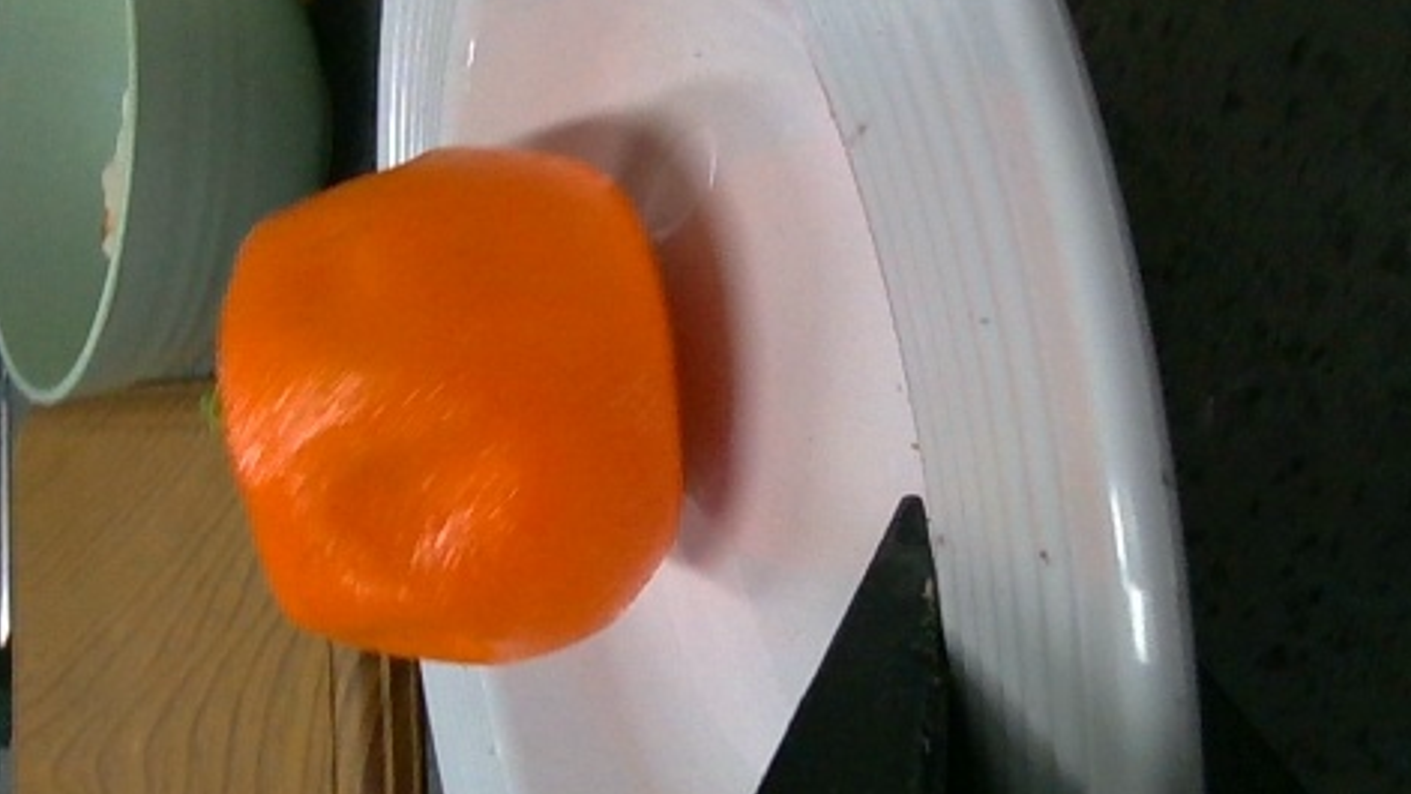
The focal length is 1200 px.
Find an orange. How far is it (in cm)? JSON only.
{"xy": [444, 364], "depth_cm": 14.5}
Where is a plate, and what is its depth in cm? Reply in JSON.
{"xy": [603, 7], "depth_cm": 17.8}
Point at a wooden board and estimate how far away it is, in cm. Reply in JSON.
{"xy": [217, 768], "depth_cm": 31.5}
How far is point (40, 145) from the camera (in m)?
0.336
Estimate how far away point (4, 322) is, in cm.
31.0
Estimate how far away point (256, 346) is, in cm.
14.8
